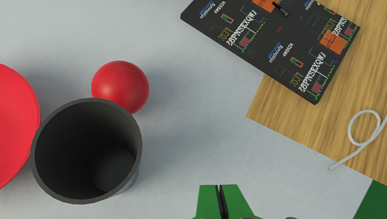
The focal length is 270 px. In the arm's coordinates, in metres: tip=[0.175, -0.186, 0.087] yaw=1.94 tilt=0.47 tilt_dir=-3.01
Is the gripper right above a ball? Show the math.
Ball: at (121, 85)
Where the gripper would land: (191, 205)
Error right in the picture ≈ -0.069 m
Error up in the picture ≈ 0.105 m
Picture right, in the arm's axes = (cos(yaw), sin(yaw)) = (cos(1.94), sin(1.94)) = (-0.361, 0.933)
Picture up, in the arm's axes = (-sin(yaw), cos(yaw)) = (-0.933, -0.361)
Move = error right × picture right + error up × picture up = -0.069 × (-0.361, 0.933) + 0.105 × (-0.933, -0.361) = (-0.073, -0.102) m
Goal = tip + move = (0.175, -0.186) + (-0.073, -0.102) = (0.102, -0.288) m
Length of the move = √((-0.073)² + (-0.102)²) = 0.125 m
Lined up (within 0.02 m)? 0.125 ≥ 0.02, so no
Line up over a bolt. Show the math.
Bolt: at (281, 9)
Where the gripper would land: (191, 205)
Error right in the picture ≈ 0.120 m
Error up in the picture ≈ 0.242 m
Picture right, in the arm's axes = (cos(yaw), sin(yaw)) = (cos(1.94), sin(1.94)) = (-0.361, 0.933)
Picture up, in the arm's axes = (-sin(yaw), cos(yaw)) = (-0.933, -0.361)
Move = error right × picture right + error up × picture up = 0.120 × (-0.361, 0.933) + 0.242 × (-0.933, -0.361) = (-0.269, 0.025) m
Goal = tip + move = (0.175, -0.186) + (-0.269, 0.025) = (-0.094, -0.161) m
Length of the move = √((-0.269)² + 0.025²) = 0.270 m
Lined up before moving (within 0.02 m)? 0.270 ≥ 0.02, so no
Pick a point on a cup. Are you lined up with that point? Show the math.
Cup: at (87, 151)
Where the gripper would land: (191, 205)
Error right in the picture ≈ -0.101 m
Error up in the picture ≈ 0.049 m
Picture right, in the arm's axes = (cos(yaw), sin(yaw)) = (cos(1.94), sin(1.94)) = (-0.361, 0.933)
Picture up, in the arm's axes = (-sin(yaw), cos(yaw)) = (-0.933, -0.361)
Move = error right × picture right + error up × picture up = -0.101 × (-0.361, 0.933) + 0.049 × (-0.933, -0.361) = (-0.009, -0.112) m
Goal = tip + move = (0.175, -0.186) + (-0.009, -0.112) = (0.166, -0.298) m
Length of the move = √((-0.009)² + (-0.112)²) = 0.112 m
Lined up (within 0.02 m)? 0.112 ≥ 0.02, so no
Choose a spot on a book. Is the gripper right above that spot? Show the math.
Book: at (279, 38)
Where the gripper would land: (191, 205)
Error right in the picture ≈ 0.114 m
Error up in the picture ≈ 0.198 m
Picture right, in the arm's axes = (cos(yaw), sin(yaw)) = (cos(1.94), sin(1.94)) = (-0.361, 0.933)
Picture up, in the arm's axes = (-sin(yaw), cos(yaw)) = (-0.933, -0.361)
Move = error right × picture right + error up × picture up = 0.114 × (-0.361, 0.933) + 0.198 × (-0.933, -0.361) = (-0.226, 0.035) m
Goal = tip + move = (0.175, -0.186) + (-0.226, 0.035) = (-0.051, -0.151) m
Length of the move = √((-0.226)² + 0.035²) = 0.229 m
Lined up (within 0.02 m)? 0.229 ≥ 0.02, so no
